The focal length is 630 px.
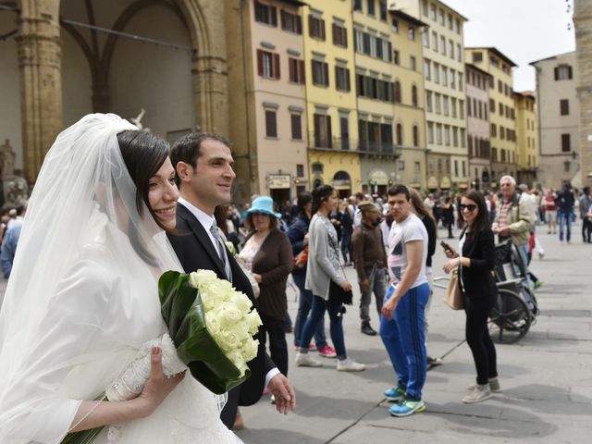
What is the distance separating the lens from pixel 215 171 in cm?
286

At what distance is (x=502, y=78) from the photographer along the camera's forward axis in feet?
237

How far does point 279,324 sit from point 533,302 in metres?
3.73

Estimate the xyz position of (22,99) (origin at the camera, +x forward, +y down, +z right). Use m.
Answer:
(24.09, -4.67, -10.42)

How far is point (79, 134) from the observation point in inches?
79.7

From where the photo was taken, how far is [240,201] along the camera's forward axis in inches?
1288

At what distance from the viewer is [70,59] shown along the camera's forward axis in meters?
35.7

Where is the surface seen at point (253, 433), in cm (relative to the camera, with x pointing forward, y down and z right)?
(471, 158, -31)

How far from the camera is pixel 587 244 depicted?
18.8m

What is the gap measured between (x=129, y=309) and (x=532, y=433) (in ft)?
11.7

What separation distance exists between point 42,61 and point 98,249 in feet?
80.5

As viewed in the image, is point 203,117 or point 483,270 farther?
point 203,117

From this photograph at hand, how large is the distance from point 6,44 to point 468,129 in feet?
141

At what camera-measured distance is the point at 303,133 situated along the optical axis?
3628 cm

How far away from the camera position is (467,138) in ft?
199

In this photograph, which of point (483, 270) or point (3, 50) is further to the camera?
point (3, 50)

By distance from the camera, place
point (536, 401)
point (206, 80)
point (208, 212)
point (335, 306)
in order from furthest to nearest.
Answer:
point (206, 80) → point (335, 306) → point (536, 401) → point (208, 212)

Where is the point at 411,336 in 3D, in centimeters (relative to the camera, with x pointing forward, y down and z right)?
(496, 90, 90)

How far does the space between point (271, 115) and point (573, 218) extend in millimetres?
16262

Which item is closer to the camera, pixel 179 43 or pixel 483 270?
pixel 483 270

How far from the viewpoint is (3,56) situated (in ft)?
103

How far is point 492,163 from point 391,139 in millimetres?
27151

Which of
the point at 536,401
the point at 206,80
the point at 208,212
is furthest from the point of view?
the point at 206,80
